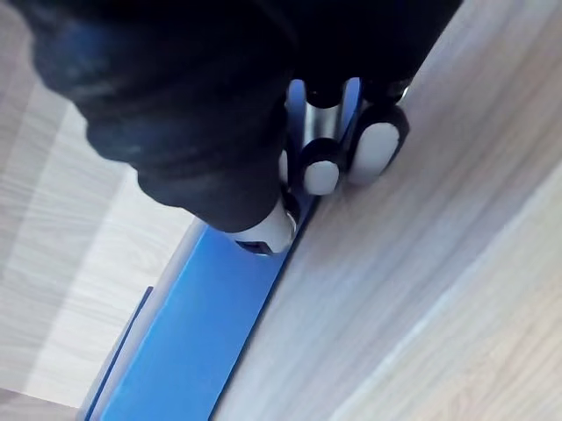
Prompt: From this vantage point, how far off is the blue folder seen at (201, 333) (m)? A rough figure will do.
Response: The blue folder seen at (201, 333) sits about 0.14 m away.

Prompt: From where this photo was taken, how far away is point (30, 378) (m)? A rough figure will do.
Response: It's 0.41 m away.

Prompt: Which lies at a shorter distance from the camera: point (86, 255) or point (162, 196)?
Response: The nearer one is point (162, 196).

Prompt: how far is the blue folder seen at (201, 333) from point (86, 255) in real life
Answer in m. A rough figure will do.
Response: That's roughly 0.31 m.

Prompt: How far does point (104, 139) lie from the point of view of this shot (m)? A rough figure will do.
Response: Somewhere near 0.05 m.

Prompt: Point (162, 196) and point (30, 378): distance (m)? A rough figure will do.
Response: My estimate is 0.57 m.

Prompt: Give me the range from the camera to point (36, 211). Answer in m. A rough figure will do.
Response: 0.33 m, roughly.

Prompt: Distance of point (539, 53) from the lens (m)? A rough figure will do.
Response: It's 0.07 m away.

